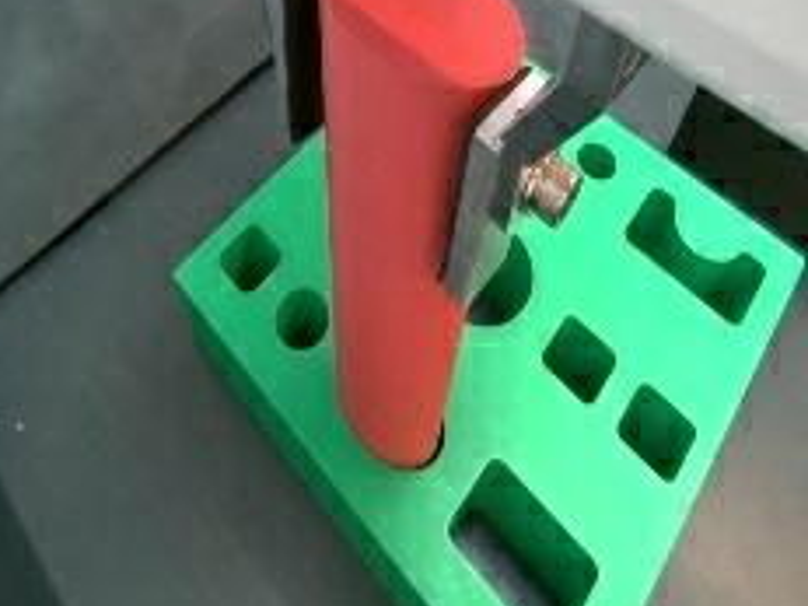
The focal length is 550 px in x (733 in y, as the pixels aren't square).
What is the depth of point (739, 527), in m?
0.267
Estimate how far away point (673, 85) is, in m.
0.403
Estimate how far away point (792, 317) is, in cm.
31.7
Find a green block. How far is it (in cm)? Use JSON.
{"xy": [610, 362], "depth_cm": 25.8}
